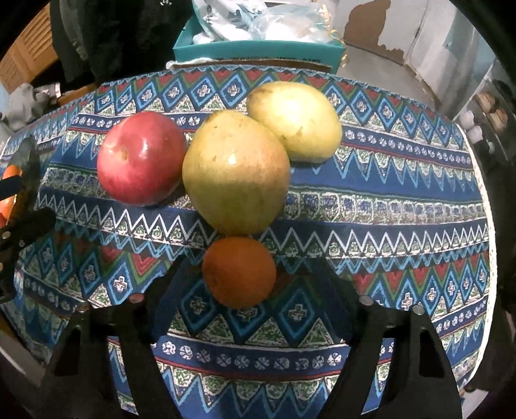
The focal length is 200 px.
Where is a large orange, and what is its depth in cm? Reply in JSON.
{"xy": [239, 268], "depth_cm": 10.3}
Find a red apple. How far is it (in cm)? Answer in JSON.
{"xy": [142, 153], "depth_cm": 10.8}
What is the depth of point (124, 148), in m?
0.108
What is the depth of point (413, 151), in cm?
16.8
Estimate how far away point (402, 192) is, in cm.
15.7
